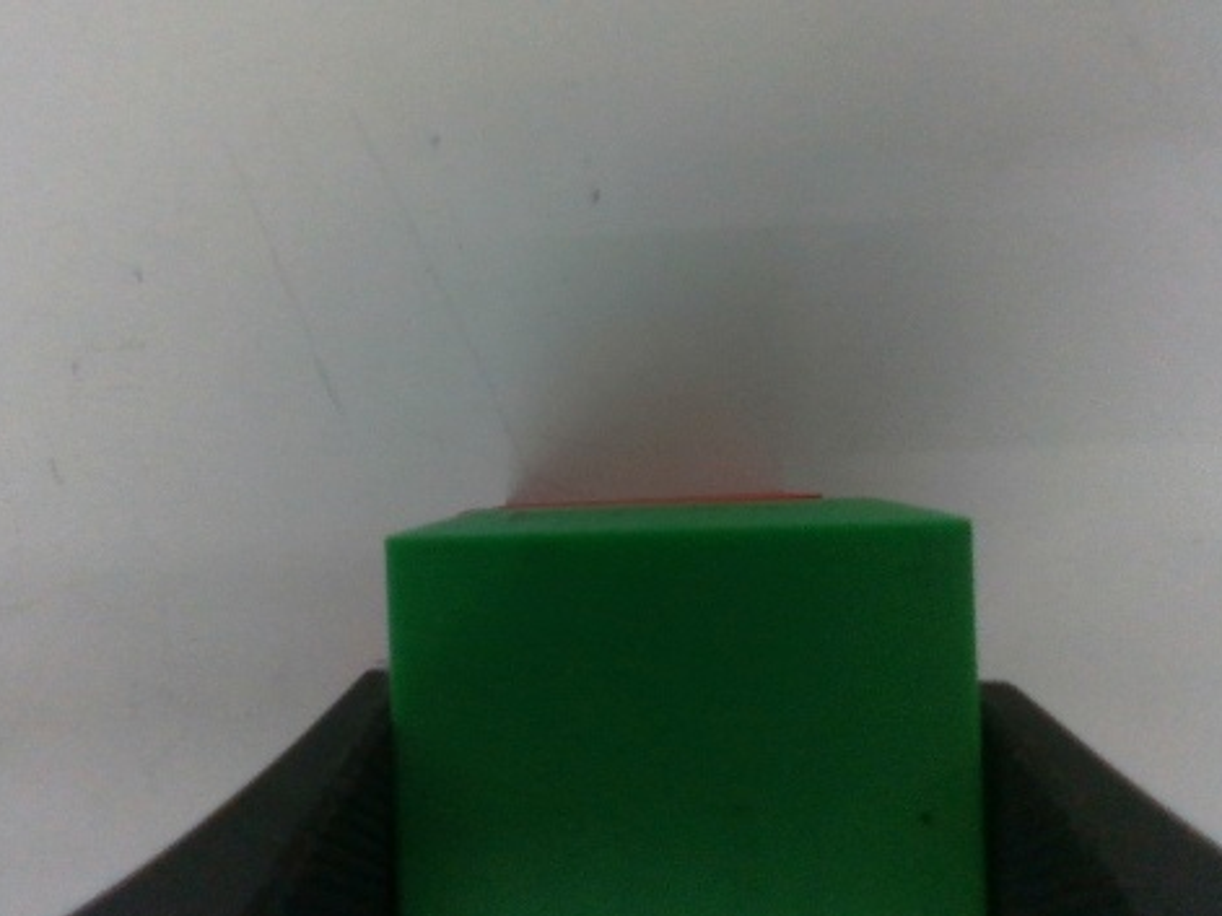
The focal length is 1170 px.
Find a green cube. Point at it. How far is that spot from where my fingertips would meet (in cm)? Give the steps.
Where the fingertips would meet: pixel (678, 777), depth ≈ 11.9 cm
Green cube: pixel (691, 699), depth ≈ 10.7 cm
Forward = object depth - fingertip depth = 10.7 - 11.9 = -1.2 cm
Right of the fingertips ≈ 0.1 cm
Down from the fingertips ≈ -1.0 cm
Total distance = sqrt(forward^2 + right^2 + down^2) = sqrt((-1.2)^2 + 0.1^2 + (-1.0)^2) = 1.6 cm
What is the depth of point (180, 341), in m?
0.206
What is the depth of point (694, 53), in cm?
20.4
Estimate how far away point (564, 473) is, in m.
0.207
